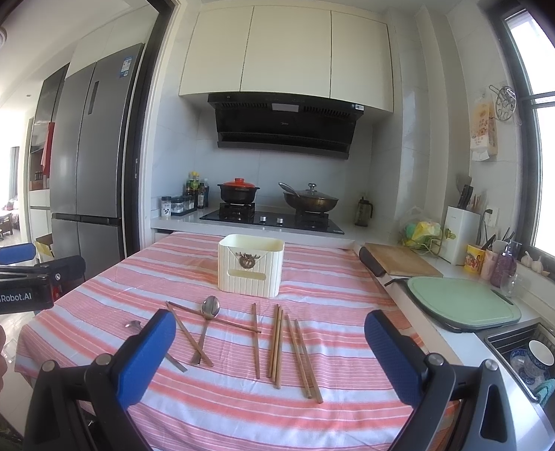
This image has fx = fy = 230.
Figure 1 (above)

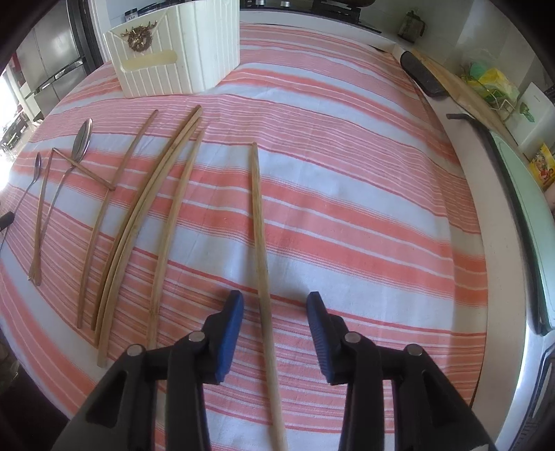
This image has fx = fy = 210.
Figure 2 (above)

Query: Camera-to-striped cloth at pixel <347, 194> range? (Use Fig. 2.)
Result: ~15.6cm
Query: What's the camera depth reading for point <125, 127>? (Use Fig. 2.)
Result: ~17.9cm
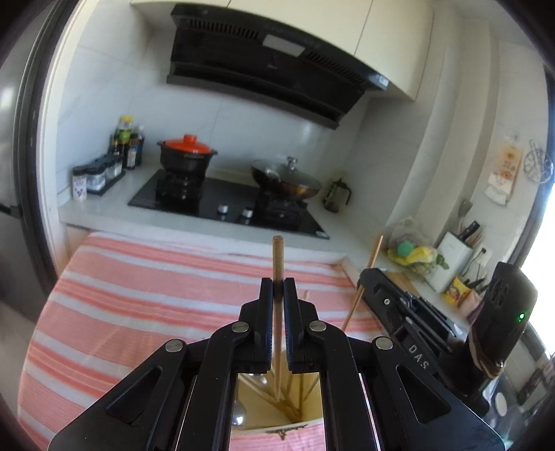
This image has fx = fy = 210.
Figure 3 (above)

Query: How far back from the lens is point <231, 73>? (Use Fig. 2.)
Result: ~22.2cm
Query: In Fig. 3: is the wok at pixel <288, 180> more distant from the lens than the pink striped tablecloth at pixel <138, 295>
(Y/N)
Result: Y
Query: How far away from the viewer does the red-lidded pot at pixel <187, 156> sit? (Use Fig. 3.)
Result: ~67.9cm
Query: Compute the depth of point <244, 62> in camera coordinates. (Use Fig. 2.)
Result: ~23.9cm
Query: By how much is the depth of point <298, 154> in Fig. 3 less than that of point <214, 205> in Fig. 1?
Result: 49.9cm
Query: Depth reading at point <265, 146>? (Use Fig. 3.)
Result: ~105.8cm
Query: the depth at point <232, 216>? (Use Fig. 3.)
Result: ~73.6cm
